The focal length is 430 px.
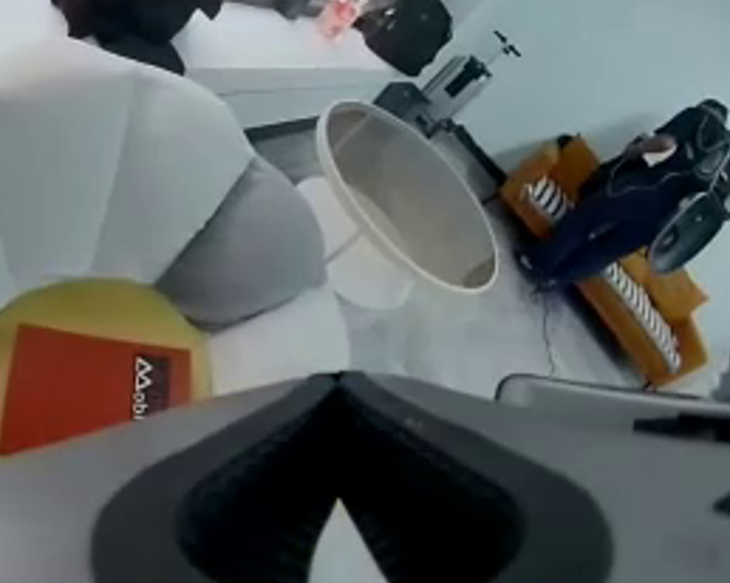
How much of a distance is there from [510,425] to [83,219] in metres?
0.70

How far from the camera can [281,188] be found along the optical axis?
30.35 inches

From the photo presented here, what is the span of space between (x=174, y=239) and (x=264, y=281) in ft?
0.58

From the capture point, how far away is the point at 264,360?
749 mm

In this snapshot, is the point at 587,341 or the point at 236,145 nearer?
the point at 236,145

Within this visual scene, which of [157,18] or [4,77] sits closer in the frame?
[4,77]

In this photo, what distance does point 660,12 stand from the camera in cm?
208.0

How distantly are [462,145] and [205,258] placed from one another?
2645mm

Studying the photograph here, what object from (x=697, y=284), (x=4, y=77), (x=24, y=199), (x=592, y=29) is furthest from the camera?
(x=697, y=284)

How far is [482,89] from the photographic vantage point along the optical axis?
252.5 cm

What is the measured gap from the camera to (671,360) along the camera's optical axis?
8.404 feet

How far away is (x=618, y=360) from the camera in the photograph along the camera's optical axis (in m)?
2.82

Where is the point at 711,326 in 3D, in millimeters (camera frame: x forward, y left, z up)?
(2899, -2616, -416)

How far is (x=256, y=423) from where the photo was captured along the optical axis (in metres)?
0.09

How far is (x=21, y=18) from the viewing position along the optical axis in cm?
51.2

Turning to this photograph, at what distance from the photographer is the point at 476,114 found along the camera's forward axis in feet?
9.43

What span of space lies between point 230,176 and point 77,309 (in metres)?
0.34

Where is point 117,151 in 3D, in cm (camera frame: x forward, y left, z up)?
(57.6, 38.9, 20.2)

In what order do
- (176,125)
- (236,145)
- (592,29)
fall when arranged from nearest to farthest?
(176,125), (236,145), (592,29)

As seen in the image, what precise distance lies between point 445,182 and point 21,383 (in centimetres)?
117.0

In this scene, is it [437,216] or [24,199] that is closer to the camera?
[24,199]

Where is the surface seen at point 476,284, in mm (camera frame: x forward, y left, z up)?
(1082, -280, 12)

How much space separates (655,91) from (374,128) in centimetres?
236.1
